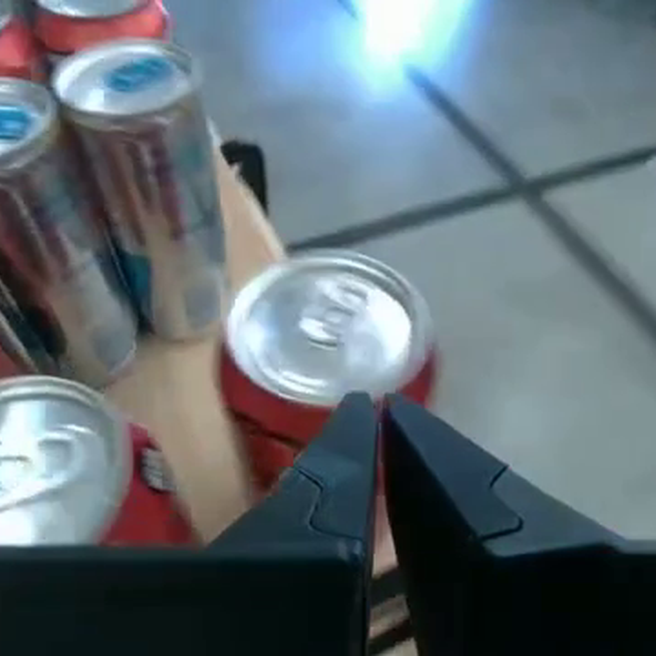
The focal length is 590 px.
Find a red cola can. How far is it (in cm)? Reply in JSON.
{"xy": [330, 330], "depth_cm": 16.1}
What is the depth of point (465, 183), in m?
1.949
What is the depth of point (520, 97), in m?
2.298
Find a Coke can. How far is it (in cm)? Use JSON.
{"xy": [28, 471], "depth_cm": 13.6}
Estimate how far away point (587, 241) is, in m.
1.799
